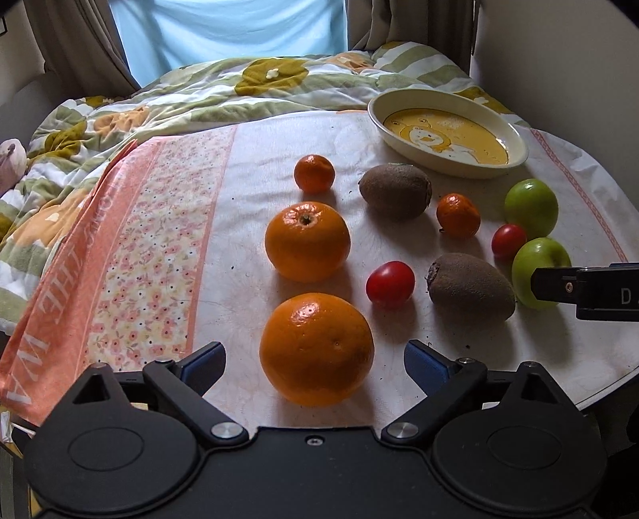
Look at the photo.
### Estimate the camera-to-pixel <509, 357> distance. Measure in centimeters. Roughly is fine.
Roughly 17 centimetres

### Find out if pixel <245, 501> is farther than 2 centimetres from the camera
Yep

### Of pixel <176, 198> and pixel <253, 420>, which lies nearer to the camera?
Pixel <253, 420>

